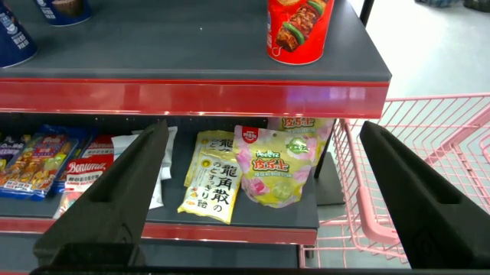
The red can and the yellow bag at (210, 198): which of them is farther from the lens?
Answer:
the yellow bag
Whats the length of the yellow bag at (210, 198)
I need it in centimeters. A rough figure will do. Write numbers in words.
Answer:
eighteen centimetres
What distance is there between the yellow bag at (210, 198) and the red can at (298, 17) in centimeters? A rough figure will do. Write numbers in words.
Answer:
forty-nine centimetres
How far should the jaws open to grab the yellow bag at (210, 198) in centimeters? A rough figure will do. Write numbers in words.
Answer:
twelve centimetres
